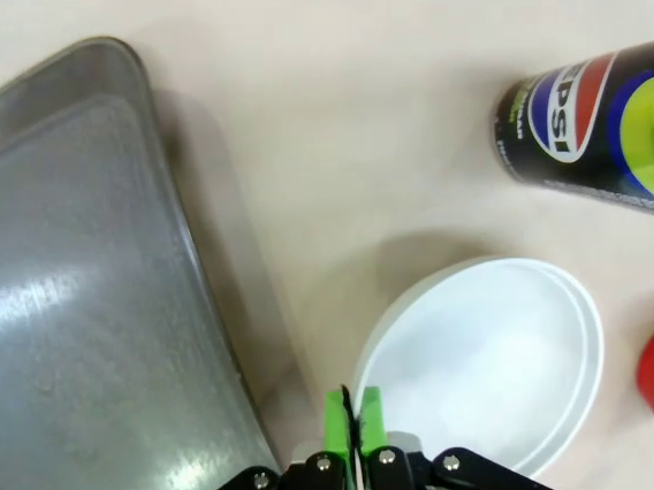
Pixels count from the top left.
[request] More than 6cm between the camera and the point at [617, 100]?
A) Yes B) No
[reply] A
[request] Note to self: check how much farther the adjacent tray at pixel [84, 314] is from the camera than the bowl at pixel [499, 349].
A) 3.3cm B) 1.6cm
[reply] A
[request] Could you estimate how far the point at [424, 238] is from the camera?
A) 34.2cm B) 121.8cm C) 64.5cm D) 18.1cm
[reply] D
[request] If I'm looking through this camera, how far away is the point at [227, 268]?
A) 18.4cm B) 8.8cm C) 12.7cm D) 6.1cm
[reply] A
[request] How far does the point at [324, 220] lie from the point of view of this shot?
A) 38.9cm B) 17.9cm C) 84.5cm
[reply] B
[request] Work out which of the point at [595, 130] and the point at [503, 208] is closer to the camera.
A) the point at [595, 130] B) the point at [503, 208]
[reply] A
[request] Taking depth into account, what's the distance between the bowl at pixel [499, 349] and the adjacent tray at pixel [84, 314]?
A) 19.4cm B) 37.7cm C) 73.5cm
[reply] A
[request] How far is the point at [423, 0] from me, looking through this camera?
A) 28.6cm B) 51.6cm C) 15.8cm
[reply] C
